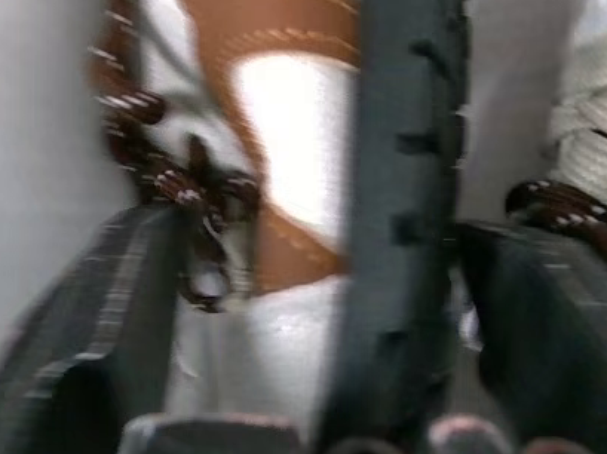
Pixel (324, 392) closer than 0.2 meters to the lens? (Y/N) Y.
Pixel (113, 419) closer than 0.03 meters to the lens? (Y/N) N.
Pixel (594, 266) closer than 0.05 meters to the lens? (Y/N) N.
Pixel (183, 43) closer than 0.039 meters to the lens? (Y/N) N.
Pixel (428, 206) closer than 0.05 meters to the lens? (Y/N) N.
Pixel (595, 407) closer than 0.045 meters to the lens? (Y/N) N.
